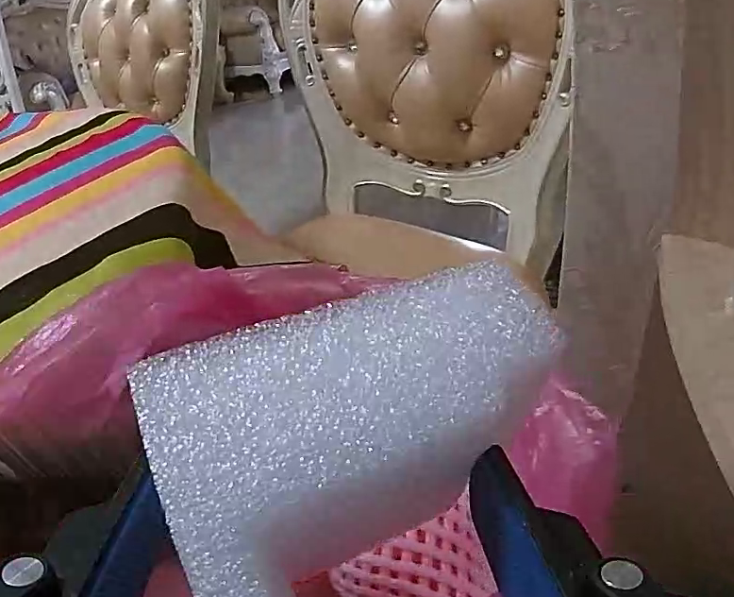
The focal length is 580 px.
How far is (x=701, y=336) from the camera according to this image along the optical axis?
0.198 meters

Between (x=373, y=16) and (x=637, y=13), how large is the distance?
668mm

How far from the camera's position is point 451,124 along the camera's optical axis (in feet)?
2.721

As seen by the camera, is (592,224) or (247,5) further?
(247,5)

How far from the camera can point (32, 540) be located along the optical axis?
6.84 inches

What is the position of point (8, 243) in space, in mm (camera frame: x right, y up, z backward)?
(-274, 45, -386)

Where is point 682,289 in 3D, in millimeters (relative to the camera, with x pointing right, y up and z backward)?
(137, 5, -226)

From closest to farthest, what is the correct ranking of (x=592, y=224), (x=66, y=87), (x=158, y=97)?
1. (x=592, y=224)
2. (x=158, y=97)
3. (x=66, y=87)

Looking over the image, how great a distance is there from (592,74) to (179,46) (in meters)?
1.142

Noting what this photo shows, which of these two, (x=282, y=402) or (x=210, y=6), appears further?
(x=210, y=6)

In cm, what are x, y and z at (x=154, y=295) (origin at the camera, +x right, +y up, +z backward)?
(-8.8, 0.2, -23.0)

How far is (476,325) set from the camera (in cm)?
11.1

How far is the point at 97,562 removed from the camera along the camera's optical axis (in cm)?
7.3

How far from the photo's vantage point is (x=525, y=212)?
0.830 m

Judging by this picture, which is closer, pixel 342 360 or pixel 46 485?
pixel 342 360

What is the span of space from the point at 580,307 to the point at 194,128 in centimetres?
111.4

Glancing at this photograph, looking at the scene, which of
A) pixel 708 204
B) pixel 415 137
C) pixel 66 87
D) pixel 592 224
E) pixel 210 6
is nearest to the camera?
pixel 708 204

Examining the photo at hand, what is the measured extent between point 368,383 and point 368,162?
890 millimetres

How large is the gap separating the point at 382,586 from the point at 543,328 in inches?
6.19

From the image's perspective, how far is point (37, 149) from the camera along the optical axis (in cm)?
63.1

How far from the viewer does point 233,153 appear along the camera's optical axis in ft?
9.883

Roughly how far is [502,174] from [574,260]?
0.554 meters

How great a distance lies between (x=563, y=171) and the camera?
2.596ft
